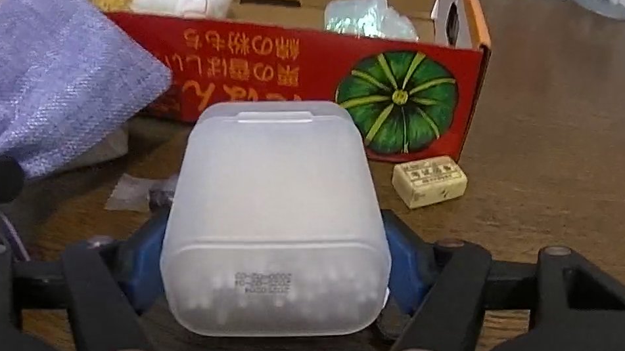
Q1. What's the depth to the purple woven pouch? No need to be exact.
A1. 200mm

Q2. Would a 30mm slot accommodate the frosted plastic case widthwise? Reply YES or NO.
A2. NO

